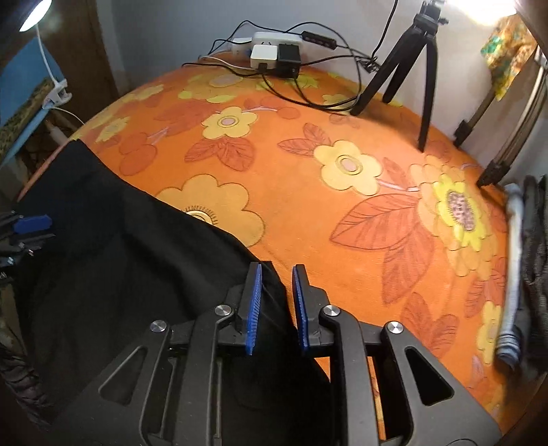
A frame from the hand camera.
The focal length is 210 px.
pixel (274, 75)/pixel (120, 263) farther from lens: Pixel (274, 75).
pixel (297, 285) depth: 0.103 meters.
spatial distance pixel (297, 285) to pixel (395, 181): 0.164 meters.
